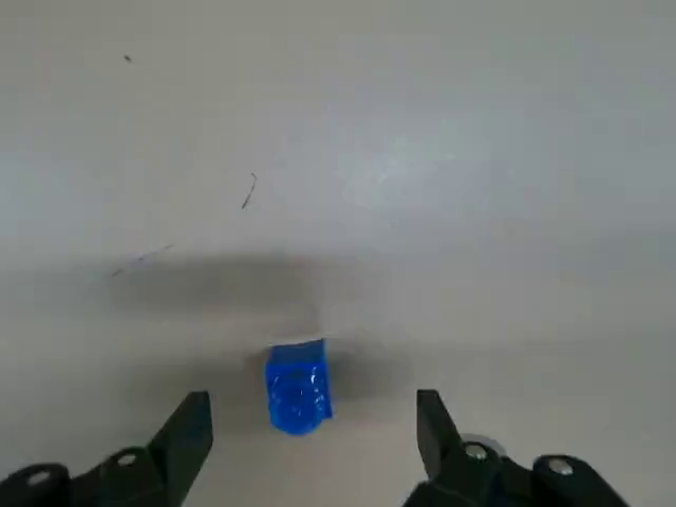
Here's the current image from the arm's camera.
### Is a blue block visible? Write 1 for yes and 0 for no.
1

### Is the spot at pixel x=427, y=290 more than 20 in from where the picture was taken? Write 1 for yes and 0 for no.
0

